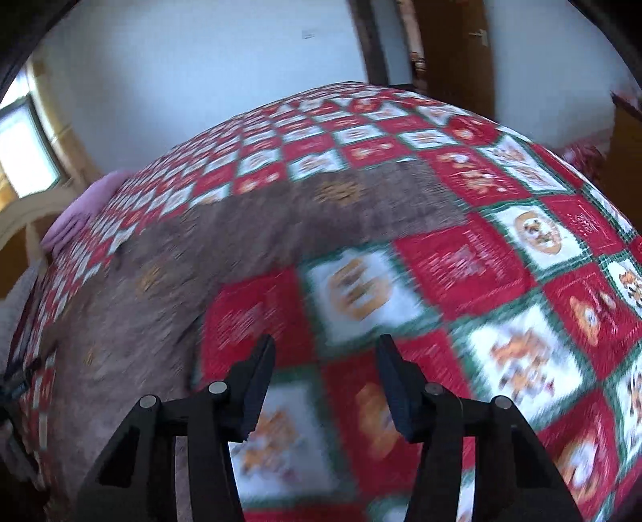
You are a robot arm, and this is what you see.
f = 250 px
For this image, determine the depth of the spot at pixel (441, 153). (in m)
About 0.293 meters from the camera.
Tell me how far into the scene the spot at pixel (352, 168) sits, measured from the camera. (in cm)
That's 31.7 centimeters.
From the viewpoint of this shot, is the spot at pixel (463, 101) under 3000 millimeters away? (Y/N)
Y
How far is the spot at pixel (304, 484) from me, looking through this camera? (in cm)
Somewhere near 11.1 centimeters.
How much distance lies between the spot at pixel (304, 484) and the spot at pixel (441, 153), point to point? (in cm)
It comes to 39.8 centimeters.
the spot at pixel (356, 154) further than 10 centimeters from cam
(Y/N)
Y
